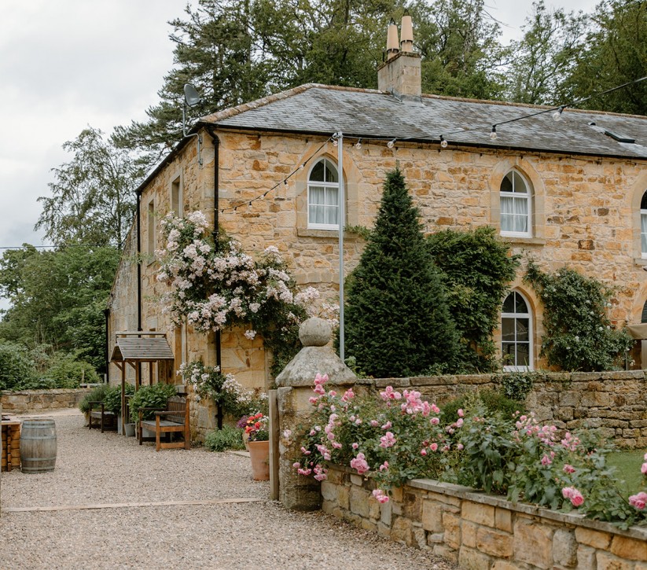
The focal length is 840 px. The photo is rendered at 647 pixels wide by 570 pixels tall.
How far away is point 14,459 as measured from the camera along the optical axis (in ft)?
37.7

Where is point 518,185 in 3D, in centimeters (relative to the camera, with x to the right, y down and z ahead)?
(388, -197, 1677)

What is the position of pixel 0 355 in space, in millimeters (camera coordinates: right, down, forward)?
(-9564, 2094, 24938)

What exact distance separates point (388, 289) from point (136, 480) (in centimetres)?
509

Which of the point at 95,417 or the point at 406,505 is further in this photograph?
the point at 95,417

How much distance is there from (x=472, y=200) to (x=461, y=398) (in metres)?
5.82

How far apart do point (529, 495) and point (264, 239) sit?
399 inches

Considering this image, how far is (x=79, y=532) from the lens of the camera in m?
7.11

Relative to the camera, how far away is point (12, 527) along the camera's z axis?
23.9ft

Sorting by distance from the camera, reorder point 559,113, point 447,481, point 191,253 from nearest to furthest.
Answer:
point 447,481, point 559,113, point 191,253

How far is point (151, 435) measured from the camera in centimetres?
1534

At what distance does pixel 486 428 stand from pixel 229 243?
925 centimetres

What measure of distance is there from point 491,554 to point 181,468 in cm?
675

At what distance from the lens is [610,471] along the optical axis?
15.7 ft

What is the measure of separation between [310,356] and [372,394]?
1196 millimetres

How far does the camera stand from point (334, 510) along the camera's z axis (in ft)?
24.7

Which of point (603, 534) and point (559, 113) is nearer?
point (603, 534)

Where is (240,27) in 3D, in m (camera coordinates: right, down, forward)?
(-3.02, -9.32, 30.53)

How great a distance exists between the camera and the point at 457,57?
33.1 meters

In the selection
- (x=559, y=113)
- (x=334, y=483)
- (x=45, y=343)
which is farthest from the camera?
(x=45, y=343)

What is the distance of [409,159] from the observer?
15.8 meters

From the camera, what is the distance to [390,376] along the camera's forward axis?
13.0 m

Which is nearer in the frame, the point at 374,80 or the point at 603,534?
the point at 603,534
